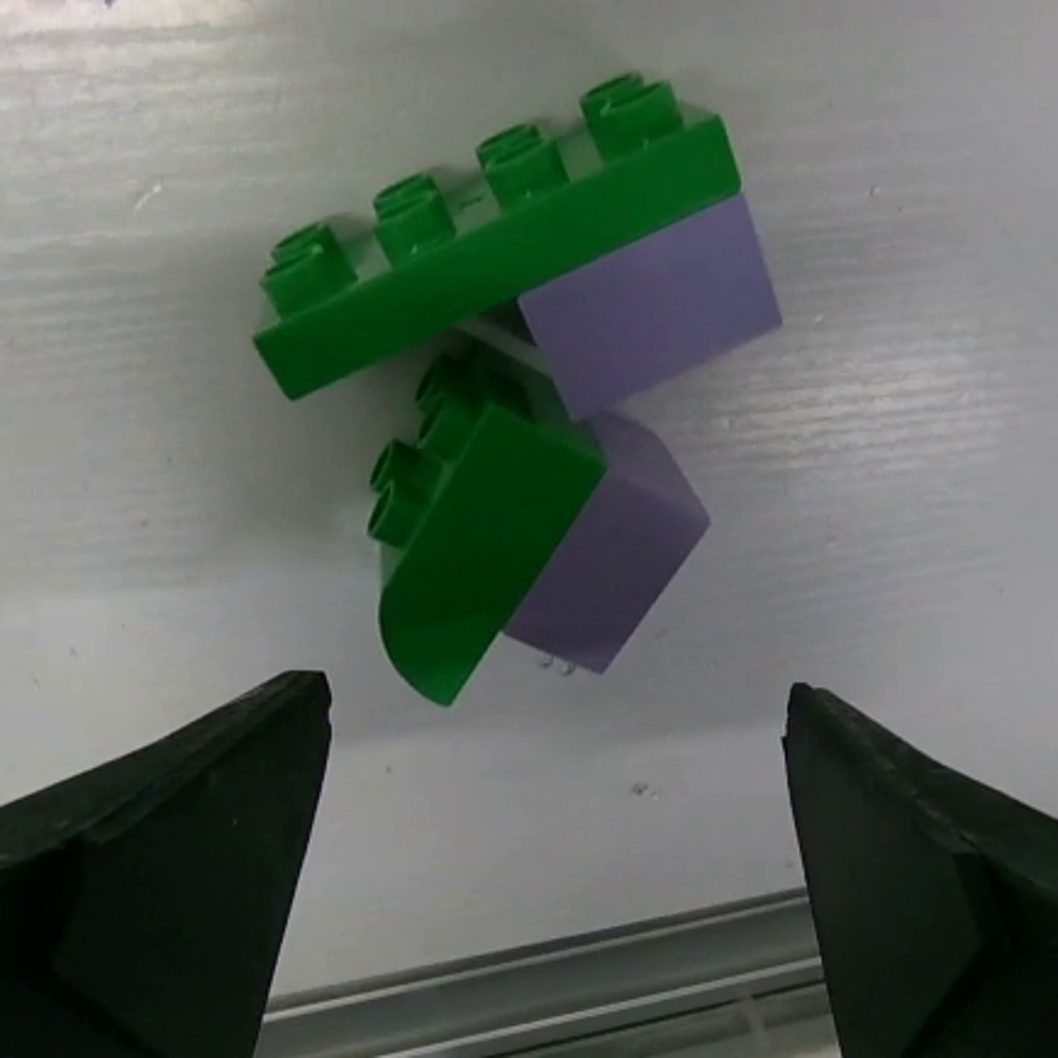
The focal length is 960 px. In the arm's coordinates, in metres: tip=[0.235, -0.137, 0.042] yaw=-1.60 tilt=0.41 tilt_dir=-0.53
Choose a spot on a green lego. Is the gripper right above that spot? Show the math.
Green lego: at (549, 205)
Where the gripper would land: (518, 586)
Error right in the image ≈ 0.001 m
Error up in the image ≈ 0.072 m
Image right, in the arm's axes = (cos(yaw), sin(yaw)) = (cos(-1.60), sin(-1.60)) = (-0.029, -1.000)
Image up, in the arm's axes = (-sin(yaw), cos(yaw)) = (1.000, -0.029)
Move = error right × image right + error up × image up = 0.001 × (-0.029, -1.000) + 0.072 × (1.000, -0.029) = (0.072, -0.003) m
New position = tip + move = (0.235, -0.137) + (0.072, -0.003) = (0.307, -0.140) m
Length of the move = √(0.072² + (-0.003)²) = 0.072 m
Lined up (within 0.02 m)? 0.072 ≥ 0.02, so no
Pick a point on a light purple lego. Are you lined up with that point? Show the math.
Light purple lego: at (642, 522)
Where the gripper would land: (518, 586)
Error right in the image ≈ 0.015 m
Error up in the image ≈ 0.027 m
Image right, in the arm's axes = (cos(yaw), sin(yaw)) = (cos(-1.60), sin(-1.60)) = (-0.029, -1.000)
Image up, in the arm's axes = (-sin(yaw), cos(yaw)) = (1.000, -0.029)
Move = error right × image right + error up × image up = 0.015 × (-0.029, -1.000) + 0.027 × (1.000, -0.029) = (0.027, -0.016) m
New position = tip + move = (0.235, -0.137) + (0.027, -0.016) = (0.262, -0.153) m
Length of the move = √(0.027² + (-0.016)²) = 0.031 m
Lined up (within 0.02 m)? 0.031 ≥ 0.02, so no
